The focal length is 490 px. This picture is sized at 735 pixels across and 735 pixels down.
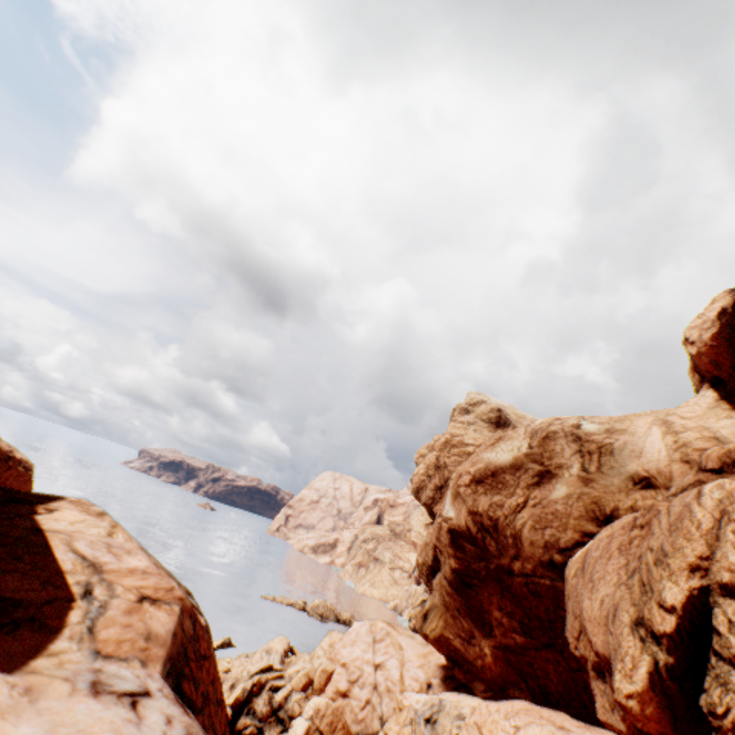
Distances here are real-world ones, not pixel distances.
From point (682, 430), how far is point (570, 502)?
558cm

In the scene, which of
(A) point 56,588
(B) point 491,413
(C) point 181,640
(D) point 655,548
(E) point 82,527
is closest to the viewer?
(A) point 56,588

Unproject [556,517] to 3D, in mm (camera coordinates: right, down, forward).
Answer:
(8743, 7148, 23583)

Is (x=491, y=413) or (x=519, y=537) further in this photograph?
(x=491, y=413)

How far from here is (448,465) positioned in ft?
225

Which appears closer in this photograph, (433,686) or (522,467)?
(522,467)

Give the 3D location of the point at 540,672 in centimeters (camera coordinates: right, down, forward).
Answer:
(873, 1565, 2529)

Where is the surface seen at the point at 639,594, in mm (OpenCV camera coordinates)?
(8109, 6906, 15275)

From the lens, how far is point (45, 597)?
10.1 metres

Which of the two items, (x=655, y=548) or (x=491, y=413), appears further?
(x=491, y=413)

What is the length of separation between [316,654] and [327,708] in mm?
8008

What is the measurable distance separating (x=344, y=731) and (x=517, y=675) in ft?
41.7

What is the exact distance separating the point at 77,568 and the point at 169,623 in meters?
2.68

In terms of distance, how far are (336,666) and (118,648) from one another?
104 ft

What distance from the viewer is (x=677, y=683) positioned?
43.5ft

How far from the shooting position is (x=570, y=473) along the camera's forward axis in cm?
2371

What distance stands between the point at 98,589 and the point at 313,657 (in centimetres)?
3326

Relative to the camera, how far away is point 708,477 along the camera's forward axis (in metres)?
17.3

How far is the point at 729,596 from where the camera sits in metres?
12.5

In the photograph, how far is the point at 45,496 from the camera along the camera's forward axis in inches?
603

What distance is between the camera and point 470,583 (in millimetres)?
26943

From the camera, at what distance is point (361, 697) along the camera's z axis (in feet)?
115

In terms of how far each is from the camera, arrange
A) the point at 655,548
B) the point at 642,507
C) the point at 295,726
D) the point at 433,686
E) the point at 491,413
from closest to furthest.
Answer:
the point at 655,548, the point at 642,507, the point at 295,726, the point at 433,686, the point at 491,413
